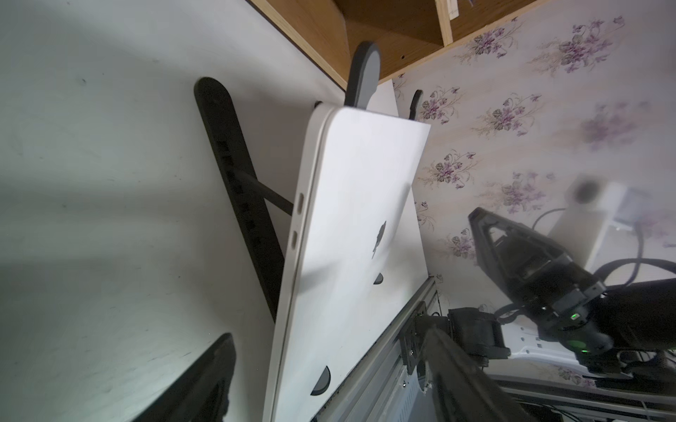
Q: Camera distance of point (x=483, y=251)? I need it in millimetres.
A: 243 mm
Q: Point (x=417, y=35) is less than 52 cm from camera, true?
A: Yes
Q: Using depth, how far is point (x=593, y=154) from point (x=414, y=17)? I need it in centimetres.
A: 63 cm
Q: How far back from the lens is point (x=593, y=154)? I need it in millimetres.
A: 616 mm
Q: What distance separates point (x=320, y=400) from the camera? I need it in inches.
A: 9 in
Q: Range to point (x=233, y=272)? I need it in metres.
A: 0.18 m
